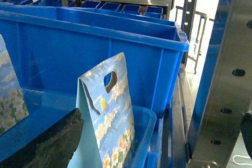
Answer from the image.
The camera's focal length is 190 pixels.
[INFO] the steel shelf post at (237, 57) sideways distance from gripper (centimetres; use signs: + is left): -8.2
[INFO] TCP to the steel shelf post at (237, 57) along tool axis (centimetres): 9.7
